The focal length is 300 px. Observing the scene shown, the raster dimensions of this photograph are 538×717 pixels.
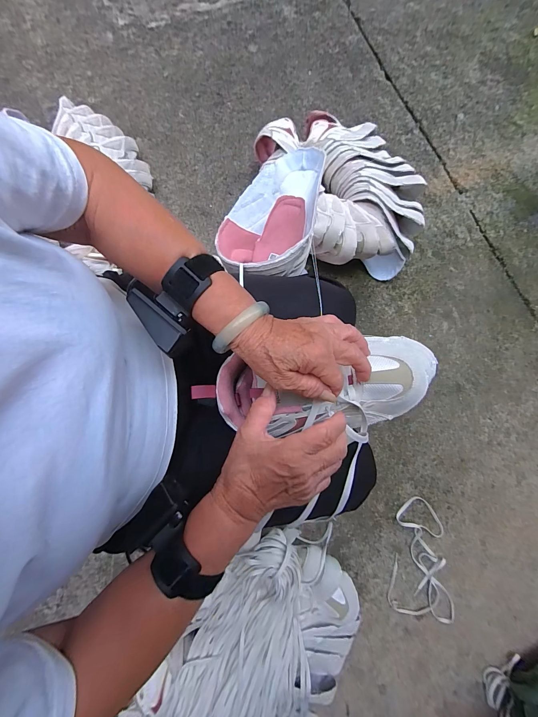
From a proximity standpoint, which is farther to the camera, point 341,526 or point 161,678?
point 341,526

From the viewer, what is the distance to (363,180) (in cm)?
78.3

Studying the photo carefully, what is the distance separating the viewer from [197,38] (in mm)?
1027

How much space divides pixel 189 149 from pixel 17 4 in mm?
879

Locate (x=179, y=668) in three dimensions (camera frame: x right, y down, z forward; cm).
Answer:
(-17.7, 61.3, 58.6)

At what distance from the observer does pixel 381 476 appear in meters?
0.78

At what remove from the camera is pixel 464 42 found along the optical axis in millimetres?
1055

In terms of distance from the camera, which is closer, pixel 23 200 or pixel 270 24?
pixel 23 200

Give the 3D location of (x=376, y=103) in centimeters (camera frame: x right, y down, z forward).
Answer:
(36.2, -85.9, 99.8)

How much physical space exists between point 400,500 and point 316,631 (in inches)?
13.79

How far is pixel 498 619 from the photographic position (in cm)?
73.1

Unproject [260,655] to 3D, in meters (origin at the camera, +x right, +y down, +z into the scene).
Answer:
(-0.016, 0.572, 0.570)

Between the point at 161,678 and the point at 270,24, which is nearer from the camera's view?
the point at 161,678

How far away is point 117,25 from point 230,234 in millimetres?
1198

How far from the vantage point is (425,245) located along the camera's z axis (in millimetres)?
910

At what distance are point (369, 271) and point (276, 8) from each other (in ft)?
3.46

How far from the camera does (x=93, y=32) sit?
1.04 m

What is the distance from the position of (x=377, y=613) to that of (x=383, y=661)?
0.11 metres

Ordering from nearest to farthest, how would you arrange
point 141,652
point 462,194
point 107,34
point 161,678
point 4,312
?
point 4,312, point 141,652, point 161,678, point 462,194, point 107,34

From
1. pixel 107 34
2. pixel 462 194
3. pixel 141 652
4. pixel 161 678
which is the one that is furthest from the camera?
pixel 107 34

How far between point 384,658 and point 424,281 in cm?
98.3

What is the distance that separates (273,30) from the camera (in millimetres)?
1048

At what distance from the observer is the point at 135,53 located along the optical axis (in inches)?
39.95
